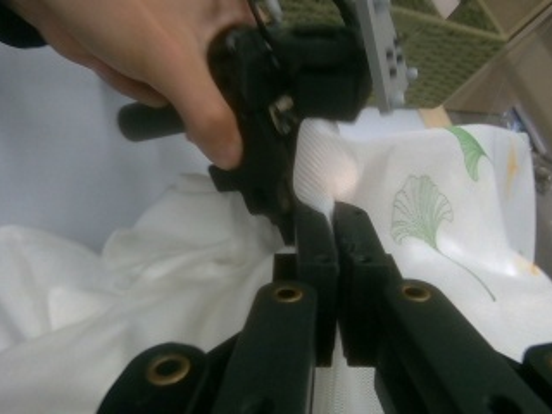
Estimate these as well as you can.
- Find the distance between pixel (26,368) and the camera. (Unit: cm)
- 19.8 cm from the camera.
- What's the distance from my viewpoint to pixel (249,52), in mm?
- The depth is 166 mm.
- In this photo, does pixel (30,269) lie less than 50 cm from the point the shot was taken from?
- yes
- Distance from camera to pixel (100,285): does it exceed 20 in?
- no
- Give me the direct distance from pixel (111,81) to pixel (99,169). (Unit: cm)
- Somewhere around 9.9 cm.
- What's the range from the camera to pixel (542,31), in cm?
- Somewhere near 136.6 cm.
